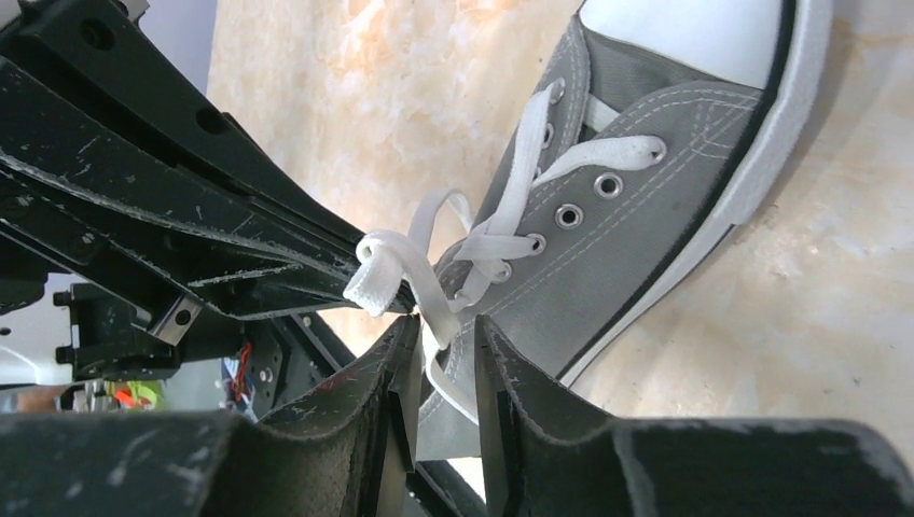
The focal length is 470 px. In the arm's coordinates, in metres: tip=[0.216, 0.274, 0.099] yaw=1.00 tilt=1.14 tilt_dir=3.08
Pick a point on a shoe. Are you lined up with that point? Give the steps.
Shoe: at (664, 115)
Going straight down, the gripper lands at: (446, 325)
Gap right in the picture ≈ 0.055 m
Gap up in the picture ≈ 0.065 m
Picture right, in the arm's axes = (cos(yaw), sin(yaw)) = (cos(1.00), sin(1.00)) = (0.540, 0.841)
Picture up, in the arm's axes = (-sin(yaw), cos(yaw)) = (-0.841, 0.540)
Move = gap right × picture right + gap up × picture up = 0.055 × (0.540, 0.841) + 0.065 × (-0.841, 0.540) = (-0.025, 0.081) m
New position = tip + move = (0.216, 0.274) + (-0.025, 0.081) = (0.191, 0.355) m
Length of the move = √((-0.025)² + 0.081²) = 0.085 m
Lined up (within 0.02 m)? 0.085 ≥ 0.02, so no
